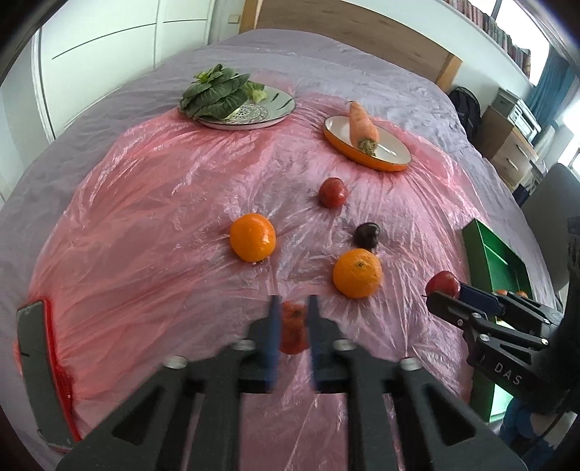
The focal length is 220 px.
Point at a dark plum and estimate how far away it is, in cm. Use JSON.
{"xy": [367, 235], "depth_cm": 21.7}
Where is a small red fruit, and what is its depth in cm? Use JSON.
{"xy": [293, 332], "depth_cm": 11.1}
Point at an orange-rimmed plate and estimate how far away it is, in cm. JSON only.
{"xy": [393, 159], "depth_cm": 33.6}
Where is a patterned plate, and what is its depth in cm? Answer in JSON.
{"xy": [279, 104], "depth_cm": 37.6}
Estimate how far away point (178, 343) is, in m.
0.135
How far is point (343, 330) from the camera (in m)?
0.172
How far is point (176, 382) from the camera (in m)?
0.054
